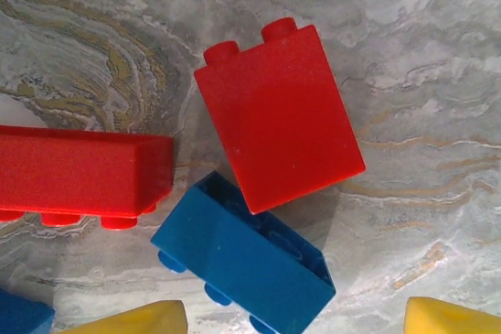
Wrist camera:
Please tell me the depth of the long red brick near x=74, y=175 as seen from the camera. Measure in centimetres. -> 8.9 centimetres
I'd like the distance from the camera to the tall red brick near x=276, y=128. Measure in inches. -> 3.5 inches
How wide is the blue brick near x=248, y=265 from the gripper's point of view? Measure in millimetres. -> 32 millimetres
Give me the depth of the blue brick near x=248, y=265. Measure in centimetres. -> 9.4 centimetres
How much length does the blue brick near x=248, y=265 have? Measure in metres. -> 0.047 metres
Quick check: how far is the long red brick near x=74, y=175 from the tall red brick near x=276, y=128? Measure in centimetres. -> 5.2 centimetres
